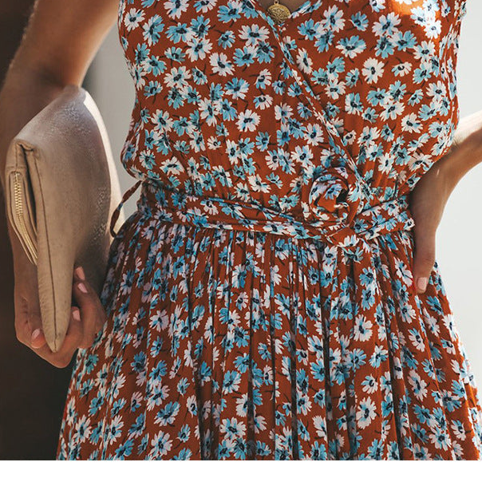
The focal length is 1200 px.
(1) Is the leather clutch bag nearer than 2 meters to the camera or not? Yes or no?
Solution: yes
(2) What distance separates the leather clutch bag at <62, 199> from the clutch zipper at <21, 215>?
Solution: roughly 0.046 meters
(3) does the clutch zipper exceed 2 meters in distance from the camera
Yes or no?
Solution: no
